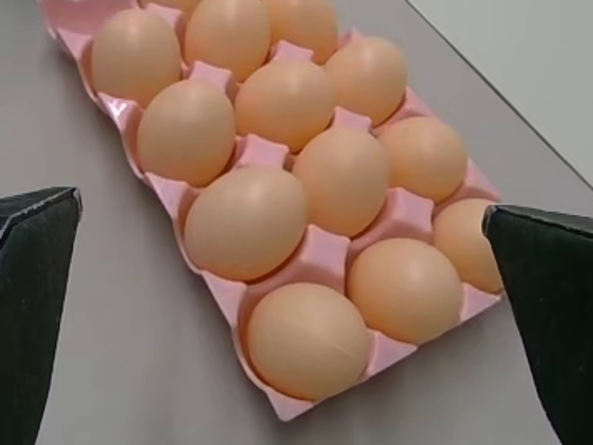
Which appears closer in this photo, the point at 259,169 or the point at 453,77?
the point at 259,169

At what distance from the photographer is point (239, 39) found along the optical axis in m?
0.291

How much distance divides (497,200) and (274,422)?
0.442ft

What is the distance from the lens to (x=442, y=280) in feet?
0.784

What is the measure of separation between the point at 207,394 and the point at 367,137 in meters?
0.116

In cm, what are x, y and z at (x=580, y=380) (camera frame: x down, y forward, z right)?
(1.9, 8.2, 3.4)

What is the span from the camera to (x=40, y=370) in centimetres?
8.2

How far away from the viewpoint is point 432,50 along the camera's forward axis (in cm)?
38.7

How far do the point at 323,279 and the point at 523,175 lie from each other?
153 mm

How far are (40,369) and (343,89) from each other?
0.762 ft

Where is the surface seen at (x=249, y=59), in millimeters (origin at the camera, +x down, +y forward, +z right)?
(-74, 293, -22)

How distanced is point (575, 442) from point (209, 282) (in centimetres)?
15.9

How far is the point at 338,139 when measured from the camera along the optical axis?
261 mm

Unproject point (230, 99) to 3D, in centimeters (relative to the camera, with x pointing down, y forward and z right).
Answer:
(-5.4, 28.5, -2.9)

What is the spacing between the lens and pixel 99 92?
0.897 ft

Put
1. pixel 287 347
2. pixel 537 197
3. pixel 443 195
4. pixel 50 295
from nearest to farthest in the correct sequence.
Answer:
1. pixel 50 295
2. pixel 287 347
3. pixel 443 195
4. pixel 537 197

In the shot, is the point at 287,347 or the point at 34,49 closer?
the point at 287,347

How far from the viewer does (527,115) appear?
0.370 meters

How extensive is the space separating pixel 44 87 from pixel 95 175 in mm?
58

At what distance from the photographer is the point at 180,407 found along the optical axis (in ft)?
0.752

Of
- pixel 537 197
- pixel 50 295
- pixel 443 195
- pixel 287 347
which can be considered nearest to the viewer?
pixel 50 295

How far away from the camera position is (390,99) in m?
0.300

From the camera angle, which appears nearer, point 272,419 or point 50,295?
point 50,295
